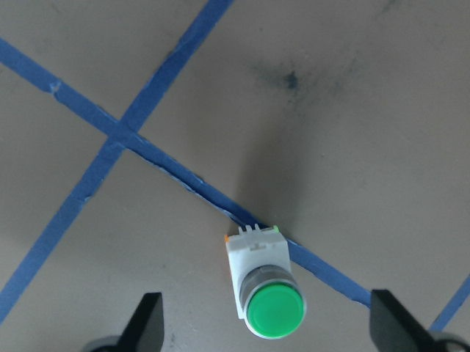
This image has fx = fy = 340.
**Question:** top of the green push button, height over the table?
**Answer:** Its top is 6.2 cm up.

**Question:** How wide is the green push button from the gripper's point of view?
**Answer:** 2.4 cm

